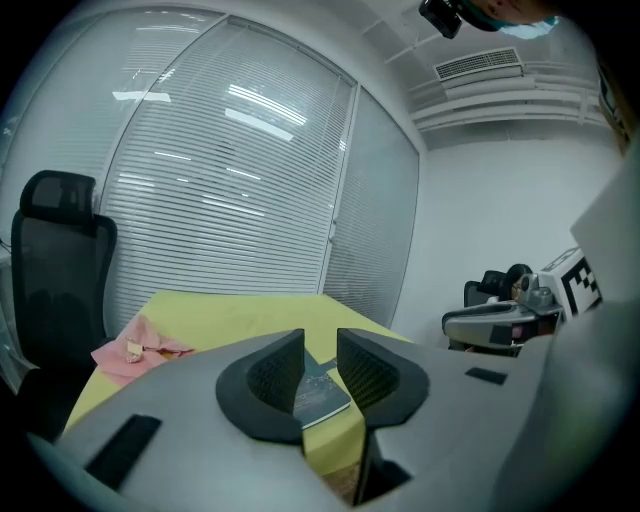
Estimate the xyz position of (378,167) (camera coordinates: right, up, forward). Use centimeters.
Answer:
(44.2, 68.1, 103.2)

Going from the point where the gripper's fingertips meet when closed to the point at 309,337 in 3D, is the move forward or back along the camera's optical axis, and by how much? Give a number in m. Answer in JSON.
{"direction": "forward", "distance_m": 0.289}

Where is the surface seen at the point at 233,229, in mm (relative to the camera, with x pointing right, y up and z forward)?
(-352, 103, 550)

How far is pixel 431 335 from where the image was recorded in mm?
1196

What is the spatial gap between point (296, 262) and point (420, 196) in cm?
164.2

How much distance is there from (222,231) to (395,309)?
1.716 metres

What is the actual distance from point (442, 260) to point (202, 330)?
179.7 cm

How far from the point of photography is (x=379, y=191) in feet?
3.508

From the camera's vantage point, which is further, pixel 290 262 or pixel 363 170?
pixel 363 170

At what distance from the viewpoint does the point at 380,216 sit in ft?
3.649

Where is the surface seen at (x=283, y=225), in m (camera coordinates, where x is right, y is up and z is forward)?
(-0.174, 0.137, 0.673)

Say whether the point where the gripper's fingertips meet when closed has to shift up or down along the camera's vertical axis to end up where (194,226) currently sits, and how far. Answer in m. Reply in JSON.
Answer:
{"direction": "up", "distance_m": 0.161}

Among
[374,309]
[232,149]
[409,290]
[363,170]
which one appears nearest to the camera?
[232,149]

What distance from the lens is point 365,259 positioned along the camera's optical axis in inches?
42.13

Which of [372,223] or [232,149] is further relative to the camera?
[372,223]

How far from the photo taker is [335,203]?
0.816 m

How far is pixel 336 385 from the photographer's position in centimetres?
22.6

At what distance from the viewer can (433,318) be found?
1.221m

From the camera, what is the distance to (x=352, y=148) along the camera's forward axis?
860 millimetres

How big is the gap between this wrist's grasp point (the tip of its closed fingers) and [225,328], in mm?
379

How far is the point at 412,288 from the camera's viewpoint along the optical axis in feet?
4.725

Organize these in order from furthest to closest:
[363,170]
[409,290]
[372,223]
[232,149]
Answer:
1. [409,290]
2. [372,223]
3. [363,170]
4. [232,149]

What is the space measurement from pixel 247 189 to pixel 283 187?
6.39 inches

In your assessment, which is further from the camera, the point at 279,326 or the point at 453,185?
the point at 453,185

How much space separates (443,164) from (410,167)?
588 mm

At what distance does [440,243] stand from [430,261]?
0.704ft

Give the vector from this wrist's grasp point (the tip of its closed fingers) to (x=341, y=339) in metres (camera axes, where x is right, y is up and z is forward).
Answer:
(0.007, -0.008, -0.008)
